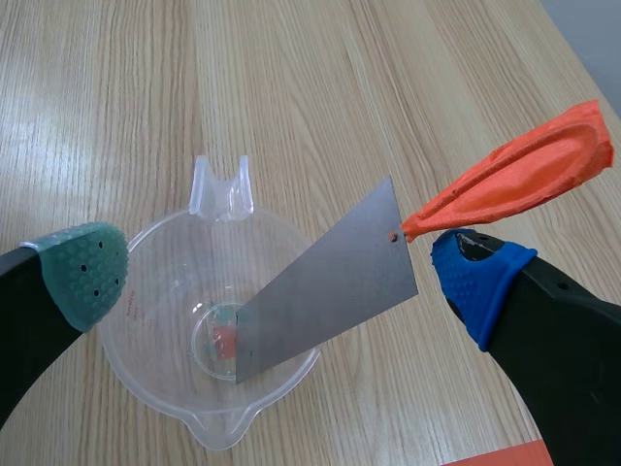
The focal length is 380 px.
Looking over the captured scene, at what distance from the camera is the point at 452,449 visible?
8.56 inches

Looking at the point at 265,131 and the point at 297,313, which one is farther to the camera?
the point at 265,131

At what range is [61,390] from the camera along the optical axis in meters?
0.209

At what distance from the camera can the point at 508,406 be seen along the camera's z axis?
0.232 meters

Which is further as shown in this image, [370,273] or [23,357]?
[370,273]

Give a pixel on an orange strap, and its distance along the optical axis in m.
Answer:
[524, 175], 0.080 m

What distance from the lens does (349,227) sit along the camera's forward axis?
0.459ft

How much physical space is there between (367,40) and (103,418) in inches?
14.71

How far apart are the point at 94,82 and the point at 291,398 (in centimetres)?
29.0

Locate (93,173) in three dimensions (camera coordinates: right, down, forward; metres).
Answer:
(-0.161, -0.042, 0.271)

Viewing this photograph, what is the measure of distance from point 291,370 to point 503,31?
0.426m

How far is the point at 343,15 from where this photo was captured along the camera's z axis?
385 millimetres

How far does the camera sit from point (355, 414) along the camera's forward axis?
0.220 metres

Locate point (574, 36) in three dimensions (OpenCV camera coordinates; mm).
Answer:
(376, -283, 544)

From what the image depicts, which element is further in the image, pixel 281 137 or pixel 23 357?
pixel 281 137

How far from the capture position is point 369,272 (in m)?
0.127

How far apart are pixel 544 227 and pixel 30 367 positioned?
324 mm

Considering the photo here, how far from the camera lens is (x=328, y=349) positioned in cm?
23.5
